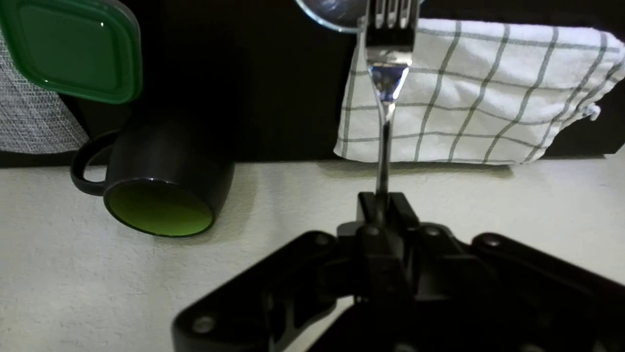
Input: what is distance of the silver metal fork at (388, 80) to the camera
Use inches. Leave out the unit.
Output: 6.3
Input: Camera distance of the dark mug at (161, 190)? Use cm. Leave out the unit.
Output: 28.5
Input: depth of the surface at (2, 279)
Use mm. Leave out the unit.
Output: 334
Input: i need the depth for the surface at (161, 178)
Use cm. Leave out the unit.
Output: 26.8
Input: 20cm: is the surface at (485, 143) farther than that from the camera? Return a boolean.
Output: true
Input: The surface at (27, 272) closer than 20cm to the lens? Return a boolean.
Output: false
